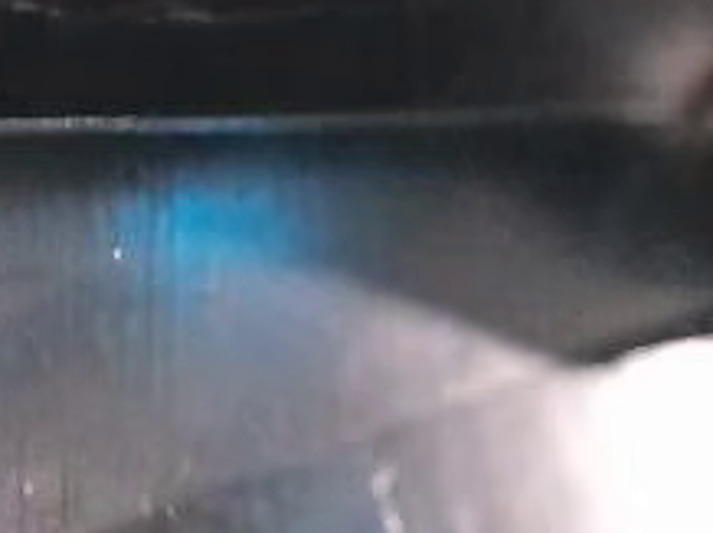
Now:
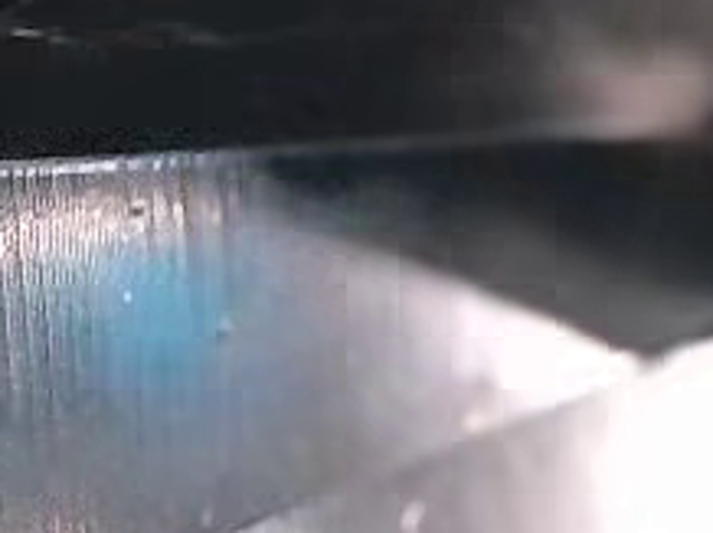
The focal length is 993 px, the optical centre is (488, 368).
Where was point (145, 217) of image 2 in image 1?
moved
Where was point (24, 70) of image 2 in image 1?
on the gripper
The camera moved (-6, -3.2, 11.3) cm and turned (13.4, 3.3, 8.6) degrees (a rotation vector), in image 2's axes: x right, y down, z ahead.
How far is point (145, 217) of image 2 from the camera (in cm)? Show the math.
Same point in image 1: it moved, so can't triangulate
Depth by eye ≈ 7.5 cm
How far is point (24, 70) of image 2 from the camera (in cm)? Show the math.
Same point in image 1: it moves with the camera, so can't triangulate
Depth by eye ≈ 7.3 cm
